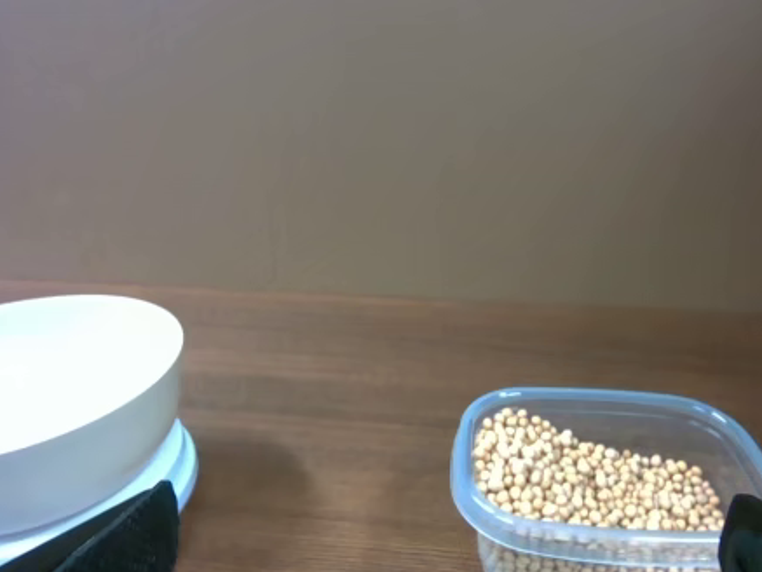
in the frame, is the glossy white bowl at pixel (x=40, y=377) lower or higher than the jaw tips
In the frame, the glossy white bowl at pixel (x=40, y=377) appears higher than the jaw tips.
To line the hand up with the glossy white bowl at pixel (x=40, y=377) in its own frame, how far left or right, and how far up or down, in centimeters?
Shift 26.5 cm left and 11.6 cm down.
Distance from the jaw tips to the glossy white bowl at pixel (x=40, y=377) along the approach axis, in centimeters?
Around 23.6 cm to go.
